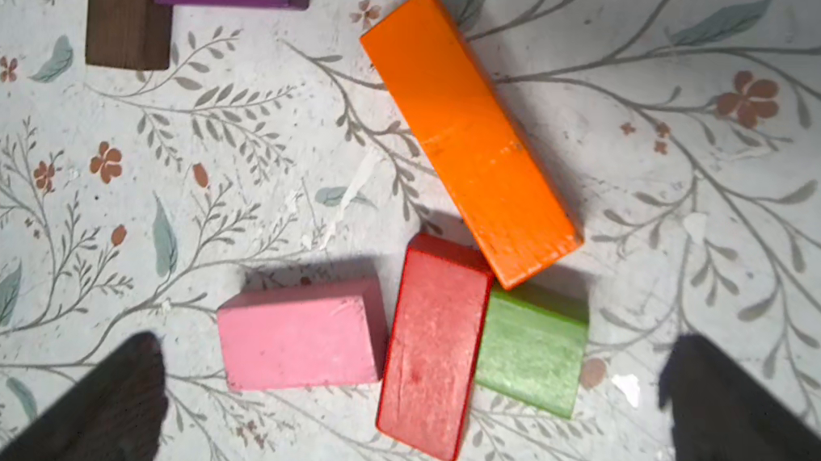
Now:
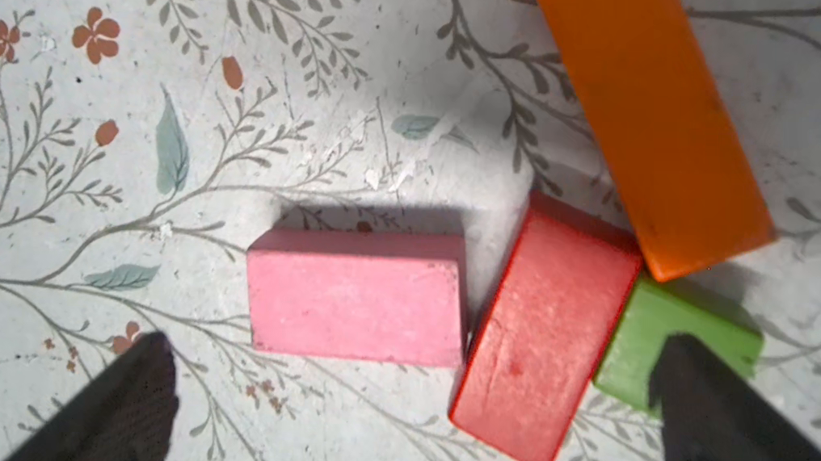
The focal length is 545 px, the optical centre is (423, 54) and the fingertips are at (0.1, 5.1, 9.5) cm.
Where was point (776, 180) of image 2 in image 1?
[592, 197]
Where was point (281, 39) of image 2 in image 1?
[231, 145]
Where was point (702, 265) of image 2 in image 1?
[534, 271]
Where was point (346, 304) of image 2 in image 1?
[289, 341]
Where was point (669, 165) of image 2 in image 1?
[495, 197]
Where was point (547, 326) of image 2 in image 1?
[433, 337]
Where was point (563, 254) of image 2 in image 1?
[434, 278]
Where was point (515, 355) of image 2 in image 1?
[414, 365]
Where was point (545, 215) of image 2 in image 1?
[418, 249]
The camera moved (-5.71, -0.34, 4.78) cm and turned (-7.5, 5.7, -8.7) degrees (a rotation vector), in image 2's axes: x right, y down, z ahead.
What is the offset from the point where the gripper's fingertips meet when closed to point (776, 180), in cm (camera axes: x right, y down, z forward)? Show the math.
Match in image 1: (592, 197)
Lens distortion: small
With the camera's turn undone = (592, 197) rotated by (7.5, -5.7, 8.7) degrees = (514, 139)
Disparity in x = 514 - 776 = -262 px
Pixels from centre = 514 - 423 = 91 px
Depth = (focal length * move right - pixels from centre * move ahead) / disparity = (545 * (-5.71) - 91 * 4.78) / (-262) = (-3111.95 - 434.98) / (-262) = -3546.93 / (-262) = 13.5 cm
Right of the camera ≈ 8.8 cm
Down from the camera ≈ 2.9 cm
From the fingertips = (right, down, depth) - fingertips = (8.8, 2.9, 13.5) - (0.1, 5.1, 9.5) = (8.7, -2.2, 4.0) cm
If I closed now, would that point be between the fingertips? no
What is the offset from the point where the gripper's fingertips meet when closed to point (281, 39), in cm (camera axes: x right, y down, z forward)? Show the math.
Match in image 1: (231, 145)
Lens distortion: small
With the camera's turn undone = (231, 145) rotated by (7.5, -5.7, 8.7) degrees = (163, 40)
Disparity in x = 163 - 281 = -118 px
Pixels from centre = 163 - 423 = -260 px
Depth = (focal length * move right - pixels from centre * move ahead) / disparity = (545 * (-5.71) - (-260) * 4.78) / (-118) = (-3111.95 - (-1242.8)) / (-118) = -1869.15 / (-118) = 15.8 cm
Right of the camera = (x - centre x) * depth / focal length = (281 - 423) * 15.8 / 545 = -4.1 cm
Down from the camera = (y - centre y) * depth / focal length = (39 - 54) * 15.8 / 545 = -0.4 cm
From the fingertips = (right, down, depth) - fingertips = (-4.1, -0.4, 15.8) - (0.1, 5.1, 9.5) = (-4.2, -5.5, 6.3) cm
If I closed now, would that point be between the fingertips? no
